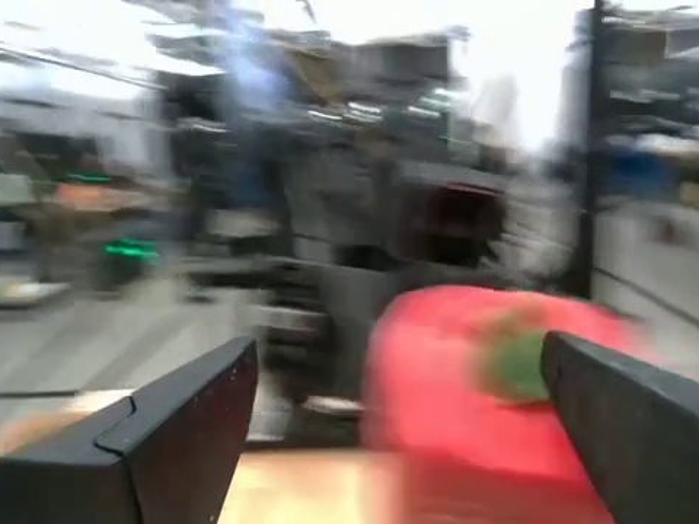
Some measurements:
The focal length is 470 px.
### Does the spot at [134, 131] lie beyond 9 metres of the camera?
No

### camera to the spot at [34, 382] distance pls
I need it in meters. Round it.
Close to 2.8 metres.

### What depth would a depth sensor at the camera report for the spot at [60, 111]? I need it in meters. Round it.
Roughly 4.5 metres from the viewpoint.

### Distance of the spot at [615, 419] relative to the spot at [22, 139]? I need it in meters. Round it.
Roughly 5.3 metres.

